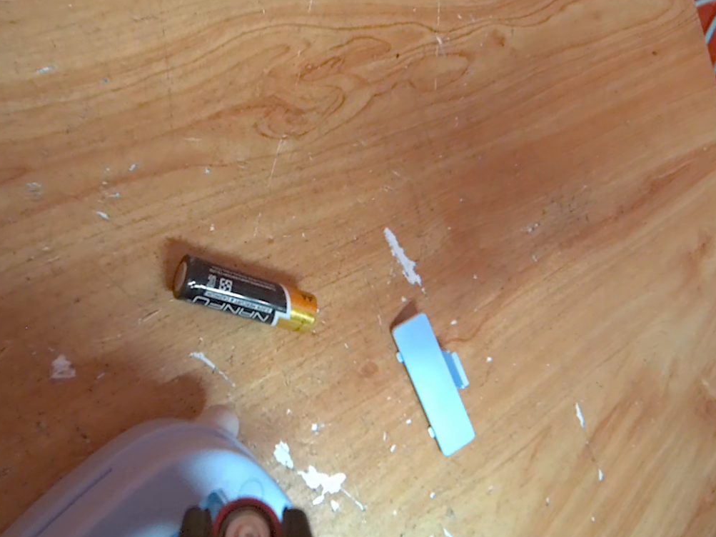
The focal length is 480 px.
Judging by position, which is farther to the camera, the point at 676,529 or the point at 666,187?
the point at 666,187

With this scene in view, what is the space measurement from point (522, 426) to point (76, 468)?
8.07 inches

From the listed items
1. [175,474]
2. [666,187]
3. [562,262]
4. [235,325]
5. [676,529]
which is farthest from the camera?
[666,187]

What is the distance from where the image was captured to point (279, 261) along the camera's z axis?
0.18 m

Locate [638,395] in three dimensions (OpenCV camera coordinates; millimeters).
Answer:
(161, 71, 326)

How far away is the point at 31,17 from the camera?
127 millimetres

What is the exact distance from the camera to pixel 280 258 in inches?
6.94

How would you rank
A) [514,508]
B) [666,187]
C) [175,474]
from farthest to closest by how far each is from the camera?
[666,187] → [514,508] → [175,474]

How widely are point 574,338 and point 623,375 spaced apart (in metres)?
0.05

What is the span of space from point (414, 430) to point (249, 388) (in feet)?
0.26

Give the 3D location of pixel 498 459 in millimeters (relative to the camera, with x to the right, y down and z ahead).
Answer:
(62, 83, 241)

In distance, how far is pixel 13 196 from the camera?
120 millimetres

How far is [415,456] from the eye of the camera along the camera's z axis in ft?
0.68

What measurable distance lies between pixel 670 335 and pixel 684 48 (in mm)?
211

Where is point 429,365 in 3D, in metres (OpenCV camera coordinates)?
(0.027, 0.038, 0.213)

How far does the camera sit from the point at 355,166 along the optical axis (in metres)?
0.20

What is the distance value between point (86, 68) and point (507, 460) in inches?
9.29

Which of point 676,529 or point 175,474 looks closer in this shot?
point 175,474

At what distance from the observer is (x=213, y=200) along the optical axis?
0.16m

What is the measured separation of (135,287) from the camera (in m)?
0.14

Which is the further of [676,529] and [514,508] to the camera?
[676,529]

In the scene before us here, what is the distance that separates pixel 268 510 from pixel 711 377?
39.5 cm

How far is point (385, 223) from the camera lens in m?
0.21
